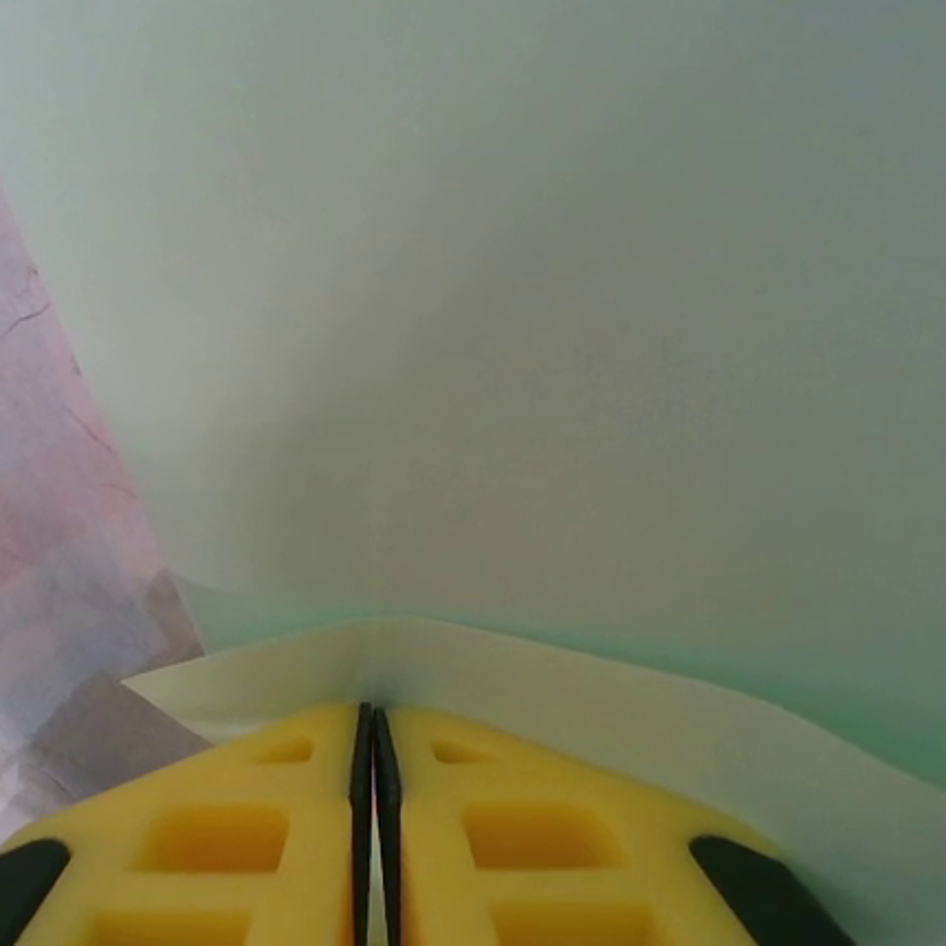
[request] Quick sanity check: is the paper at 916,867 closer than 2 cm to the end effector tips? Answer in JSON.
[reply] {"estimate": false}
